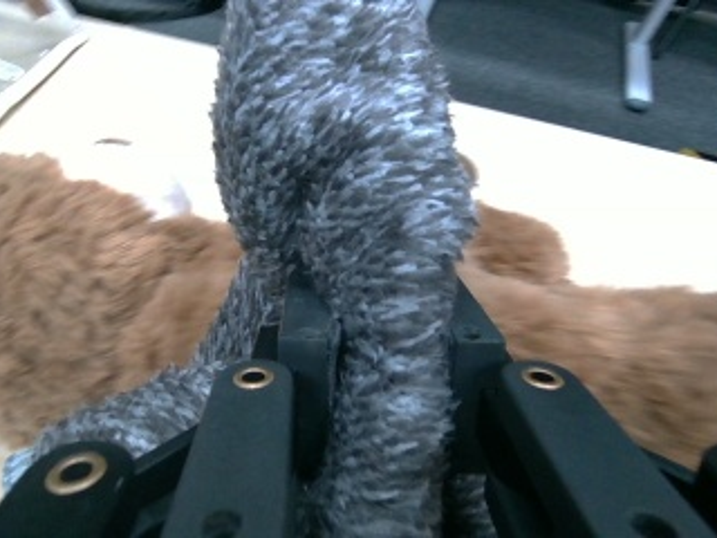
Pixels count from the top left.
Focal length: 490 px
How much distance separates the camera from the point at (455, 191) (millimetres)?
78 mm
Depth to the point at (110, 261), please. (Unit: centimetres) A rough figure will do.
17 cm
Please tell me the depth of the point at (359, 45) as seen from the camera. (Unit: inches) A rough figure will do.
3 in
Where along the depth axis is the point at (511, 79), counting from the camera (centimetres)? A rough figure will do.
160 cm
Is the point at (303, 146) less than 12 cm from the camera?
Yes
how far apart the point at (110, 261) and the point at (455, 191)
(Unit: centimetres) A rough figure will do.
14 cm
